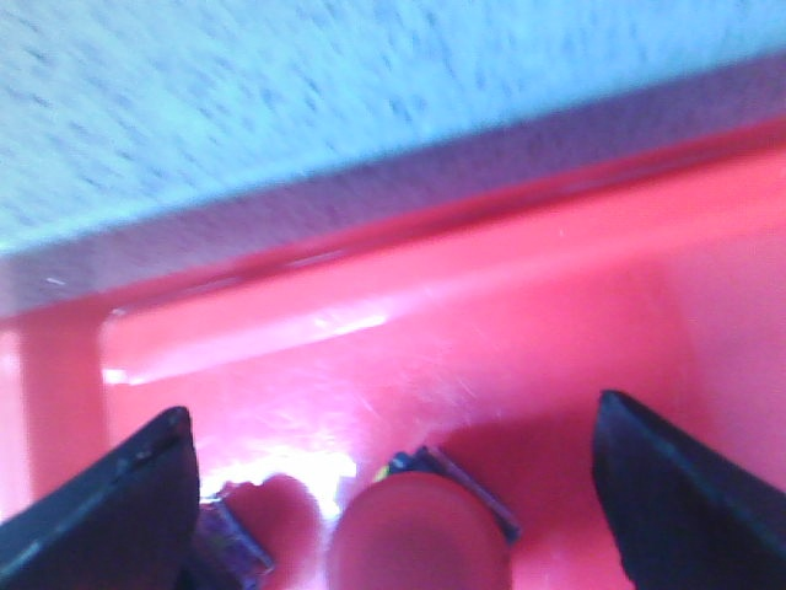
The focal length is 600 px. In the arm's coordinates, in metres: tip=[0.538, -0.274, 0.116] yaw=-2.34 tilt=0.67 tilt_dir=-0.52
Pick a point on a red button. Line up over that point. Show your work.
Red button: pixel (418, 535)
Going straight down, the gripper lands at: (448, 448)
Error right in the image ≈ 0.003 m
Error up in the image ≈ -0.016 m
Image right, in the arm's axes = (cos(yaw), sin(yaw)) = (cos(-2.34), sin(-2.34)) = (-0.696, -0.718)
Image up, in the arm's axes = (-sin(yaw), cos(yaw)) = (0.718, -0.696)
Move = error right · image right + error up · image up = 0.003 · (-0.696, -0.718) + (-0.016) · (0.718, -0.696) = (-0.014, 0.009) m
Goal = tip + move = (0.538, -0.274) + (-0.014, 0.009) = (0.524, -0.265) m
Length of the move = √((-0.014)² + 0.009²) = 0.017 m
Lined up before moving (within 0.02 m)? 0.017 < 0.02, so yes
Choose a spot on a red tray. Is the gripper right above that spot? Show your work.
Red tray: pixel (491, 320)
Going straight down, the gripper lands at: (448, 448)
Error right in the image ≈ 0.017 m
Error up in the image ≈ 0.041 m
Image right, in the arm's axes = (cos(yaw), sin(yaw)) = (cos(-2.34), sin(-2.34)) = (-0.696, -0.718)
Image up, in the arm's axes = (-sin(yaw), cos(yaw)) = (0.718, -0.696)
Move = error right · image right + error up · image up = 0.017 · (-0.696, -0.718) + 0.041 · (0.718, -0.696) = (0.018, -0.041) m
Goal = tip + move = (0.538, -0.274) + (0.018, -0.041) = (0.556, -0.315) m
Length of the move = √(0.018² + (-0.041)²) = 0.045 m
Lined up (within 0.02 m)? 0.045 ≥ 0.02, so no
